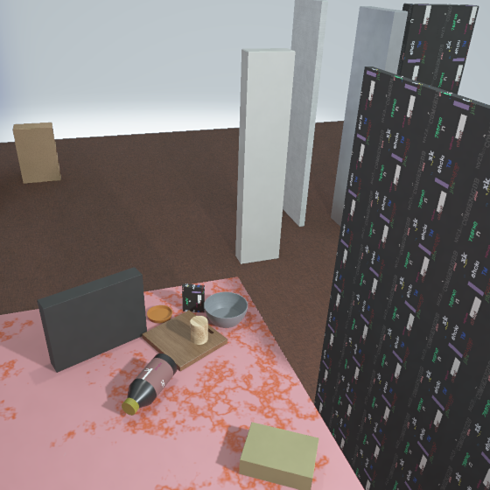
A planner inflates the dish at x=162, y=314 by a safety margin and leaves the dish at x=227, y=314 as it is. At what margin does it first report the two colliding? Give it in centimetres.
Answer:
8.0 centimetres
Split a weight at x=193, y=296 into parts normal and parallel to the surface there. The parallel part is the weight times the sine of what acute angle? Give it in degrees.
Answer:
90°
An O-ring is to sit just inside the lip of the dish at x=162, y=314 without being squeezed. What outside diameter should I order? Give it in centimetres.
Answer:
5.8 centimetres
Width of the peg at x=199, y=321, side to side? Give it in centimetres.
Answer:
3.8 centimetres
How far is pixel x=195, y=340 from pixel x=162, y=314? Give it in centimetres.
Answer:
14.9 centimetres
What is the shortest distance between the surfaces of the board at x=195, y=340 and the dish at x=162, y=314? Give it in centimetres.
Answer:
1.0 centimetres
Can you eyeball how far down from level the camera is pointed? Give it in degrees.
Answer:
30°
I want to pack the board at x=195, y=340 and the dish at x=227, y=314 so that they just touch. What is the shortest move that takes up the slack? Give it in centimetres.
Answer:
1.1 centimetres
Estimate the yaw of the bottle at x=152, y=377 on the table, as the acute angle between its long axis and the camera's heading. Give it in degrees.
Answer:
22°
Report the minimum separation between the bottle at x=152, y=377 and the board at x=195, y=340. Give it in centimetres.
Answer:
1.9 centimetres
